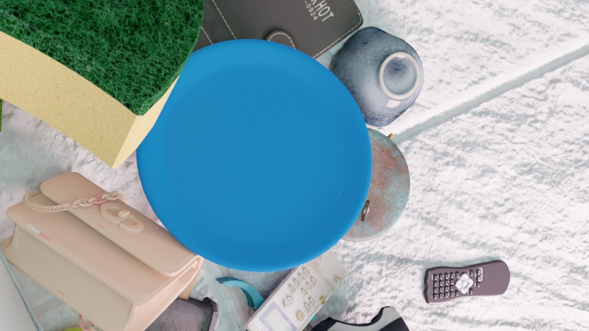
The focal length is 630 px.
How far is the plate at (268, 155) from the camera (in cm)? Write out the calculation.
Edge pixels: (136, 155), (371, 155)
True size across the line of sight ≈ 22.2 cm
Size in pixels = 371 − 136 = 235 px
Depth = focal length × true size / size in pixels = 630 × 22.2 / 235 = 59.5 cm
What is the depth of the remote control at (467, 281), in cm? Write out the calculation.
Edge pixels: (424, 286), (510, 276)
True size across the line of sight ≈ 10.7 cm
Size in pixels = √((510 − 424)² + (286 − 276)²) = 87 px
Depth = focal length × true size / size in pixels = 630 × 10.7 / 87 = 77.5 cm
